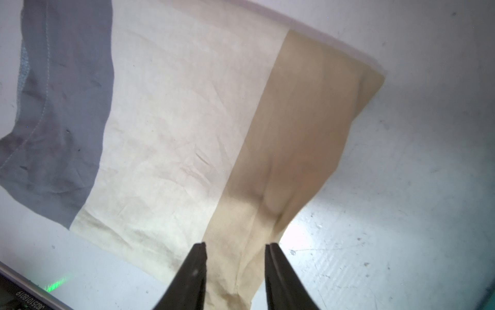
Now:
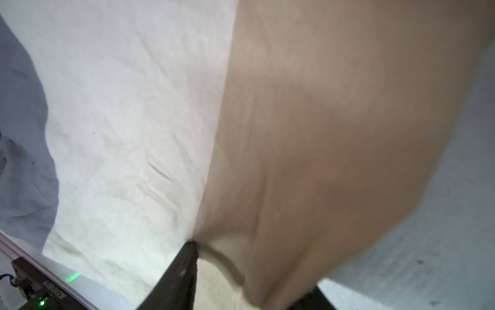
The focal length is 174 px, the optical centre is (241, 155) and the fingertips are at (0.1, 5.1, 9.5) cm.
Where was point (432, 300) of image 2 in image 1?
[365, 262]
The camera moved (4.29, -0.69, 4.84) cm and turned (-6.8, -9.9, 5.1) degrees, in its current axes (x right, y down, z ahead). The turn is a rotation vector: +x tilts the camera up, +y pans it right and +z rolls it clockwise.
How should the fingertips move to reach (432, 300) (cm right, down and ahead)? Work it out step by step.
Same point in image 1: (365, 262)
Lens distortion: small
Without the rotation = (365, 262) rotated by (6.8, 9.9, -5.1) degrees = (416, 236)
Shift in y = 236 - 300 = -64 px
Pixels from centre = 236 - 155 = 81 px
Depth = (focal length * move down - pixels from centre * move ahead) / shift = (174 * (-0.69) - 81 * 4.84) / (-64) = (-120.06 - 392.04) / (-64) = -512.1 / (-64) = 8.0 cm
Right of the camera: about 8.9 cm
Down from the camera: about 6.2 cm
Offset = (right, down, depth) - fingertips = (8.9, 6.2, 8.0) - (0.1, 5.1, 9.5) = (8.8, 1.1, -1.5) cm
Between the fingers? no
